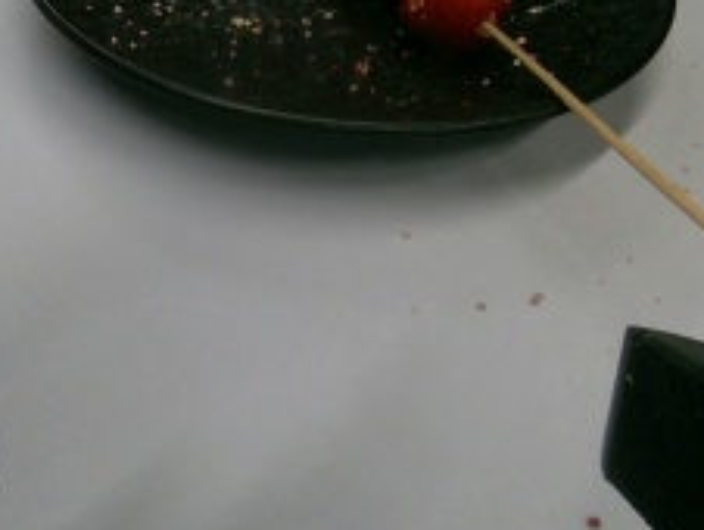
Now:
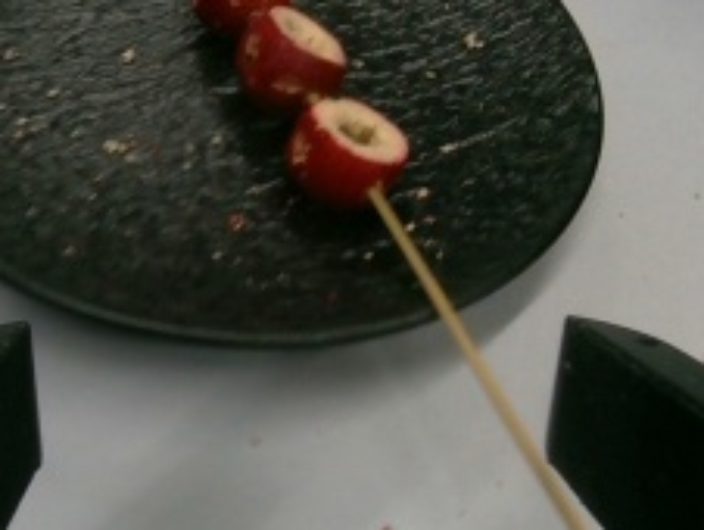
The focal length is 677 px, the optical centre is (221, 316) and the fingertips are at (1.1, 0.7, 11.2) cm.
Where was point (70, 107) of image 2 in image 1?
out of view
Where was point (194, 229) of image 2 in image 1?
[327, 73]
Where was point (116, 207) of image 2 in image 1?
[257, 59]
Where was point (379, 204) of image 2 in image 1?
[496, 33]
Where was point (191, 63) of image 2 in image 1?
out of view
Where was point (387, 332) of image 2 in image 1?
[521, 122]
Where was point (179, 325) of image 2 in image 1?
[338, 120]
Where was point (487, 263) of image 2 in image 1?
[595, 77]
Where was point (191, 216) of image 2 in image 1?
[321, 66]
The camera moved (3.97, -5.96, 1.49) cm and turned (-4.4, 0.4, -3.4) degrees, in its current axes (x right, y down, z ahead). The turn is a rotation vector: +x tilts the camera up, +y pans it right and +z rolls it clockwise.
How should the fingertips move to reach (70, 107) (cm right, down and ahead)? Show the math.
Match in image 1: out of view, so can't triangulate
Depth by eye ≈ 19.1 cm
Right of the camera = (x - centre x) * depth / focal length = (70 - 221) * 19.1 / 677 = -4.3 cm
Down from the camera = (y - centre y) * depth / focal length = (107 - 316) * 19.1 / 677 = -5.9 cm
Offset = (right, down, depth) - fingertips = (-4.3, -5.9, 19.1) - (1.1, 0.7, 11.2) = (-5.4, -6.6, 7.9) cm
Between the fingers? no
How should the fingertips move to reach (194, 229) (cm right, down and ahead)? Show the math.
Match in image 1: (327, 73)
Lens distortion: small
Without the rotation = (327, 73) rotated by (4.4, -0.4, 3.4) degrees = (342, 20)
Disparity in y = 20 - 229 = -209 px
Pixels from centre = 20 - 316 = -296 px
Depth = (focal length * move down - pixels from centre * move ahead) / disparity = (677 * (-5.96) - (-296) * 1.49) / (-209) = (-4034.92 - (-441.04)) / (-209) = -3593.88 / (-209) = 17.2 cm
Right of the camera = (x - centre x) * depth / focal length = (194 - 221) * 17.2 / 677 = -0.7 cm
Down from the camera = (y - centre y) * depth / focal length = (229 - 316) * 17.2 / 677 = -2.2 cm
Offset = (right, down, depth) - fingertips = (-0.7, -2.2, 17.2) - (1.1, 0.7, 11.2) = (-1.8, -2.9, 6.0) cm
Between the fingers? no
